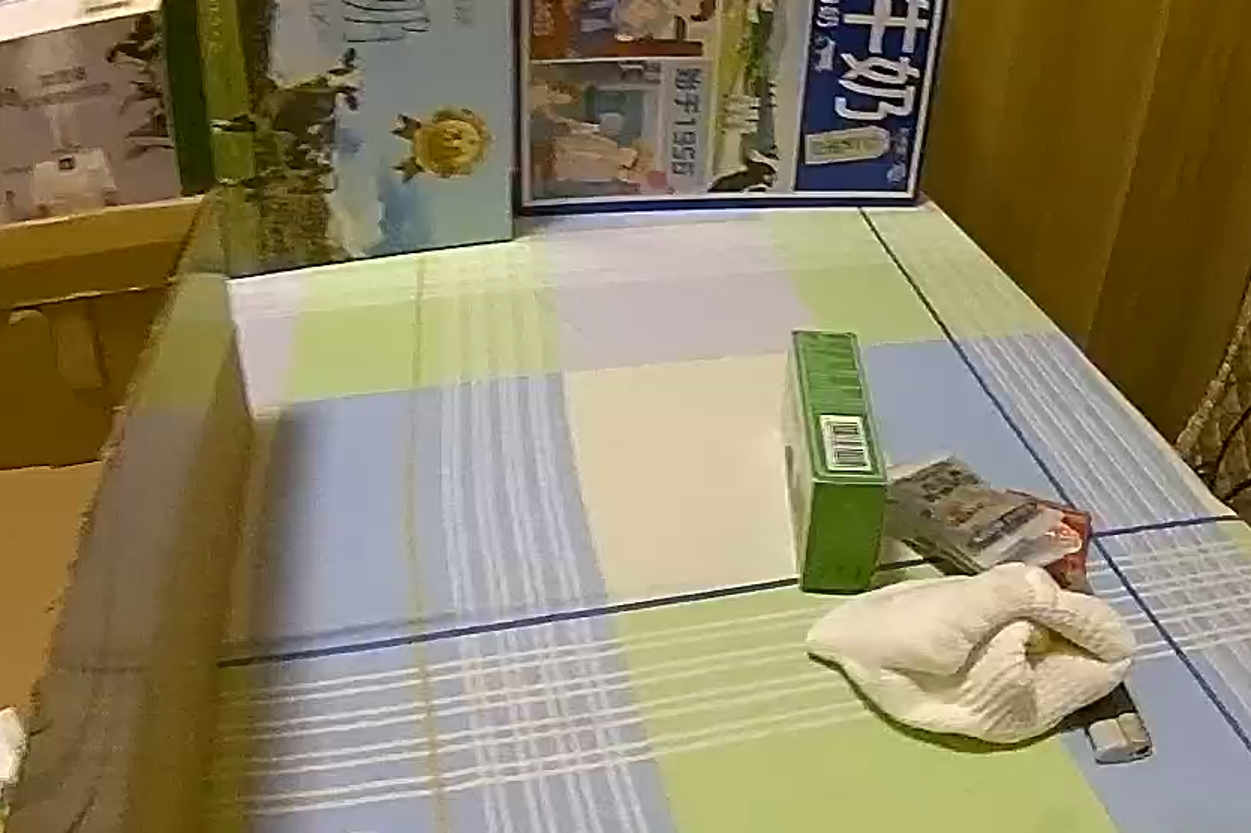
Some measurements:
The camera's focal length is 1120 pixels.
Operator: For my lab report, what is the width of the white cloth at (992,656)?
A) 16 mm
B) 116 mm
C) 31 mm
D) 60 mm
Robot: D
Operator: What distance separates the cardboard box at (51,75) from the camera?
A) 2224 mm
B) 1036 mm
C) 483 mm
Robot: C
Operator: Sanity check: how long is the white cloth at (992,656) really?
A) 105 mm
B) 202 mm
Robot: A
